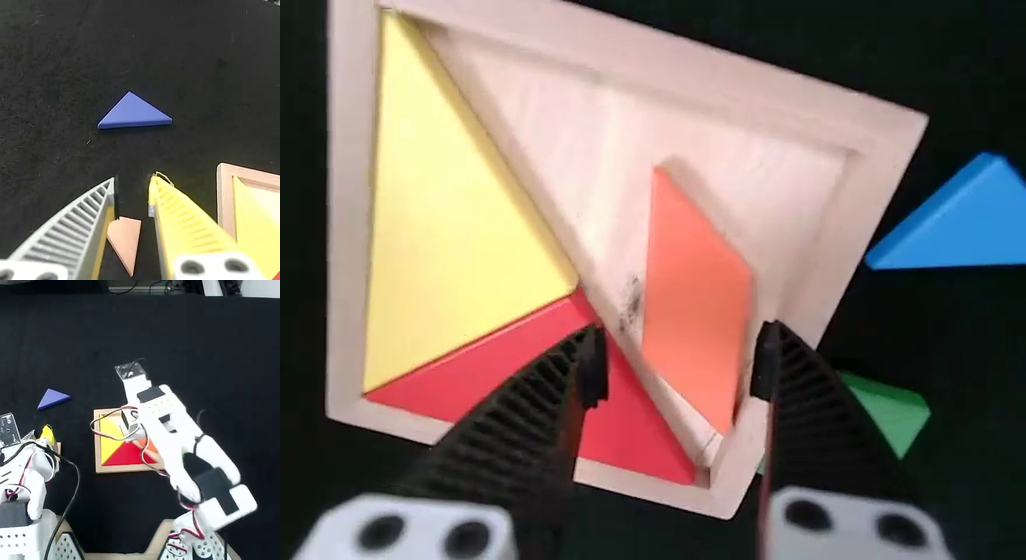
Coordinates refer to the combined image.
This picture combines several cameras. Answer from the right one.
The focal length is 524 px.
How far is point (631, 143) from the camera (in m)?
0.117
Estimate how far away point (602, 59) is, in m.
0.109
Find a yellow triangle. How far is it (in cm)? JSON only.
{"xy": [456, 245], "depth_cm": 12.5}
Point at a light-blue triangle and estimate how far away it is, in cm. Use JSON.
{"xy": [956, 223], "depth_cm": 11.4}
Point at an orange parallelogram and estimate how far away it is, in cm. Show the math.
Position in the image: (694, 304)
Edges: (645, 298), (751, 305)
Size in the image = √((751 − 645)² + (305 − 298)²) = 106 px
Actual size ≈ 2.6 cm
Distance = focal length × actual size ÷ size in the image = 524 × 2.6 ÷ 106 = 12.9 cm
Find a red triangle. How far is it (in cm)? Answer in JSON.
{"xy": [631, 438], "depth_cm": 14.7}
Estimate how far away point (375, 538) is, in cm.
7.1
